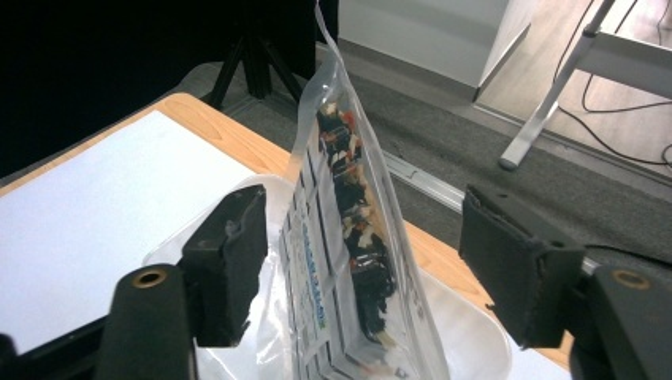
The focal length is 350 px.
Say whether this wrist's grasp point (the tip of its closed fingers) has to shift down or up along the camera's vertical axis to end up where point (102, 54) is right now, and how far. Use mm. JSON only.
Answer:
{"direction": "up", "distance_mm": 446}

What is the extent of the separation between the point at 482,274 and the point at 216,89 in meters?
1.526

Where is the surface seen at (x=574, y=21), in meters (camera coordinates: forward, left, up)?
(2.031, -1.421, 1.001)

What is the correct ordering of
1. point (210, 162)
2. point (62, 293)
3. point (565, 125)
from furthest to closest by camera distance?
point (565, 125), point (210, 162), point (62, 293)

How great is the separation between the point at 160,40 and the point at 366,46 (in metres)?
0.953

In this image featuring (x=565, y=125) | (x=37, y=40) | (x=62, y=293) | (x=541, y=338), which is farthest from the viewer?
(x=565, y=125)

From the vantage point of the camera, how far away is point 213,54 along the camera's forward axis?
1463 mm

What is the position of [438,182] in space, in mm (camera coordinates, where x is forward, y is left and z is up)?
(1259, -376, 24)

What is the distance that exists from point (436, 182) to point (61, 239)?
111.8 cm

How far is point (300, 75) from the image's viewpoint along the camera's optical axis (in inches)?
56.41

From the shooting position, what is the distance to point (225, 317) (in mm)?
73

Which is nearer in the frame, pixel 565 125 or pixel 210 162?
pixel 210 162

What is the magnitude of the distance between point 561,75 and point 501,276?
1514mm

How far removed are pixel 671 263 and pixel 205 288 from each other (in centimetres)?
146.1

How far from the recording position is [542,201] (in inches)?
47.23

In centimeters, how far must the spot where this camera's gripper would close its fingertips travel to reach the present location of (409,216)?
108.8

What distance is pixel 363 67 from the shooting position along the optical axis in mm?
1723

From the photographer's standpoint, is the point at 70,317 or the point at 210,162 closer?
the point at 70,317

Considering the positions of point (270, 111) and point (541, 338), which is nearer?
point (541, 338)

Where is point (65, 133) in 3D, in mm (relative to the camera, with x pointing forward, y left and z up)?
(1143, 901, 187)

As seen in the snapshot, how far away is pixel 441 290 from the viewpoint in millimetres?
237

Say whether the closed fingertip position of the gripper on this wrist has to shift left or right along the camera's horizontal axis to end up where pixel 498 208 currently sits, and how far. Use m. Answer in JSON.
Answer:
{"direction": "right", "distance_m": 0.031}

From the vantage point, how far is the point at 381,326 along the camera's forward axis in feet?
0.412

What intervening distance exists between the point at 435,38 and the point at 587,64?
57.7 cm

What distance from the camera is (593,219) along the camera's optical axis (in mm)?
1156

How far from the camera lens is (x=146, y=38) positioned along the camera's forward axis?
3.934 feet

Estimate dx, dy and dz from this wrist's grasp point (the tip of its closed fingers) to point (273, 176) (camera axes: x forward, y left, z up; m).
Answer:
(0.184, 0.062, 0.018)
